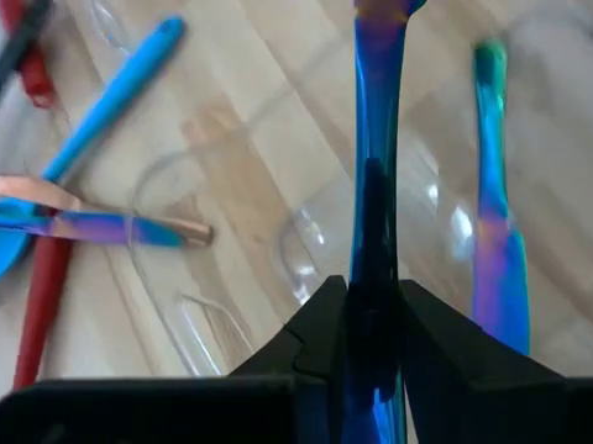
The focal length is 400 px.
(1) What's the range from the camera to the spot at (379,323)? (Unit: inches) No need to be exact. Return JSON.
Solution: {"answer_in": 4}
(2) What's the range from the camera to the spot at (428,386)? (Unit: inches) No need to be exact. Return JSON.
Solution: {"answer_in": 3}
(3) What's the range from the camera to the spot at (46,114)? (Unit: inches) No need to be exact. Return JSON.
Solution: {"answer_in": 16}
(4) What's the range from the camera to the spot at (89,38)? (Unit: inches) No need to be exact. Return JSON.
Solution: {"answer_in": 16}
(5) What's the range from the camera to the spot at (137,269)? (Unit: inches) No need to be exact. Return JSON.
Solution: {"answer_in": 13}
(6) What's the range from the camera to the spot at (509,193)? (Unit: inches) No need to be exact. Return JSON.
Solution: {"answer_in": 10}
